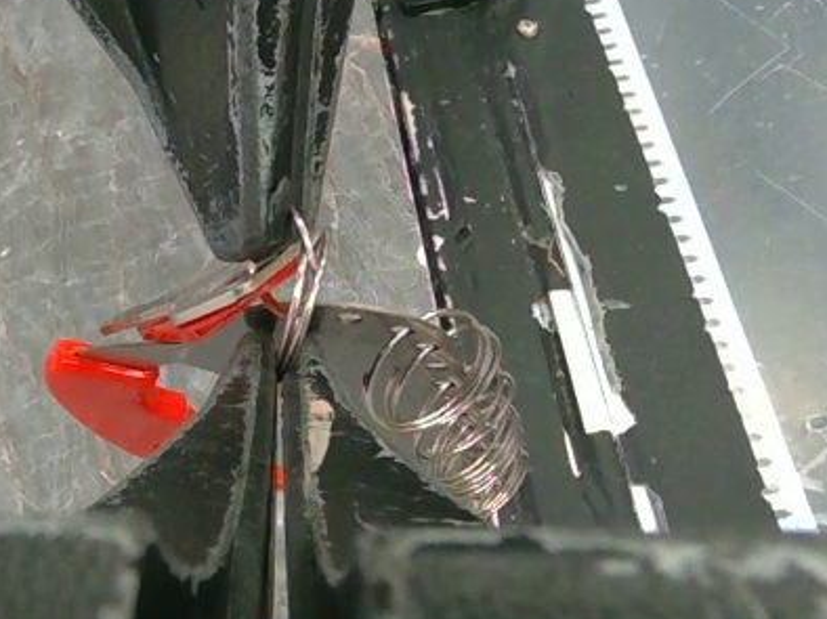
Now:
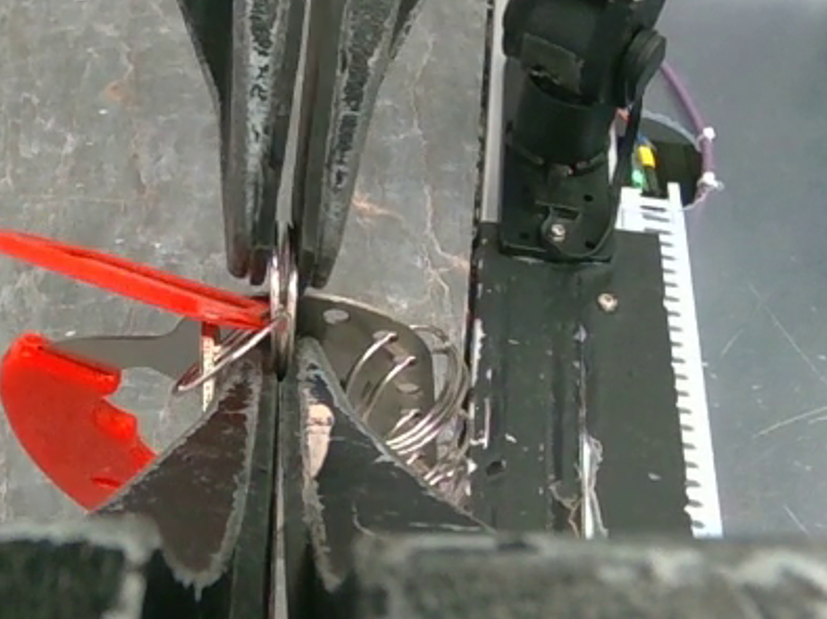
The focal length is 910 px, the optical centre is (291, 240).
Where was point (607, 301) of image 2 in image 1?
[527, 26]
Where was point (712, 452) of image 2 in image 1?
[672, 144]
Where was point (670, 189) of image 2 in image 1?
out of view
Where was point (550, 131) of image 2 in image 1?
out of view
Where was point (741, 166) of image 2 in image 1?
out of view
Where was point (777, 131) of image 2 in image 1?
out of view
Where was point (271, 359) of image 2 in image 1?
on the gripper
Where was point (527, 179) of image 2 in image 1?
out of view
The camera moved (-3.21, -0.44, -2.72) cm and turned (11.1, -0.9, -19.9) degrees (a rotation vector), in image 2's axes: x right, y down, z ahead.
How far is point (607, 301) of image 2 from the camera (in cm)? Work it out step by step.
Same point in image 1: (527, 26)
Lens distortion: small
Without the rotation = (527, 26) rotated by (-11.1, 0.9, 19.9) degrees = (566, 296)
Disparity in x = 566 − 607 = -41 px
Pixels from centre = 566 − 291 = 275 px
Depth = (focal length × move right − pixels from centre × move ahead) / disparity = (910 × (-3.21) − 275 × (-2.72)) / (-41) = (-2921.1 − (-748)) / (-41) = -2173.1 / (-41) = 53.0 cm
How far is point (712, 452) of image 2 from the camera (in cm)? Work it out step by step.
Same point in image 1: (672, 144)
Lens distortion: small
Without the rotation = (672, 144) rotated by (-11.1, 0.9, 19.9) degrees = (673, 458)
Disparity in x = 673 − 712 = -39 px
Pixels from centre = 673 − 291 = 382 px
Depth = (focal length × move right − pixels from centre × move ahead) / disparity = (910 × (-3.21) − 382 × (-2.72)) / (-39) = (-2921.1 − (-1039.04)) / (-39) = -1882.06 / (-39) = 48.3 cm
